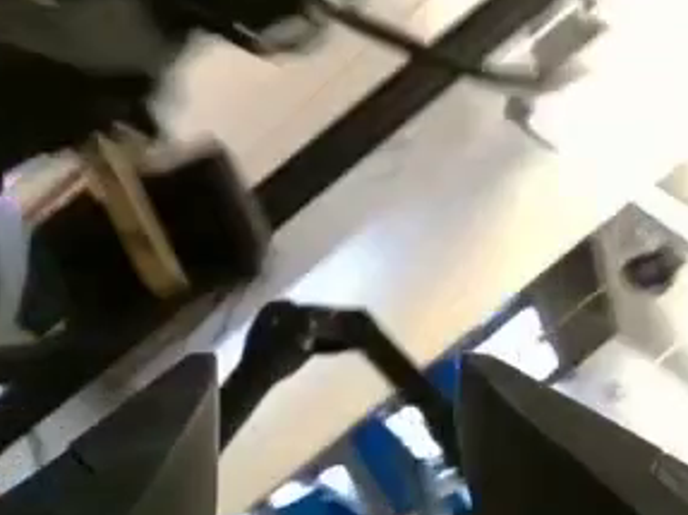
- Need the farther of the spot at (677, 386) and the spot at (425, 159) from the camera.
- The spot at (677, 386).
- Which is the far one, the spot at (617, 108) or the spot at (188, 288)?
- The spot at (617, 108).
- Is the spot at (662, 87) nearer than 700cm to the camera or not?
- Yes.
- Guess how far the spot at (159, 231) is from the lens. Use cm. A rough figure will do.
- 24cm.
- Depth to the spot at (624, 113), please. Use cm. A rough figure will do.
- 389cm.
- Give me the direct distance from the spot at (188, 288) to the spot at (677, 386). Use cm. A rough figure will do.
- 466cm.
